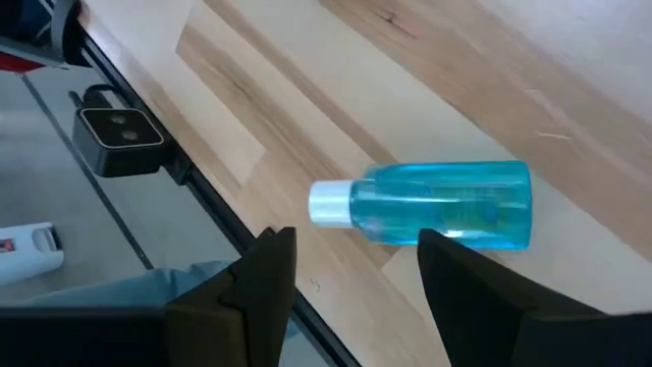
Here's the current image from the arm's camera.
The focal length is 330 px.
[request] If I put my fingers on the right side of the white cap at [329, 209], from the camera's view, are they between the white cap at [329, 209] and the small blue bottle at [463, 199]?
[reply] yes
[request] From the camera, which is not to the left of the other, the small blue bottle at [463, 199] or the white cap at [329, 209]?
[reply] the small blue bottle
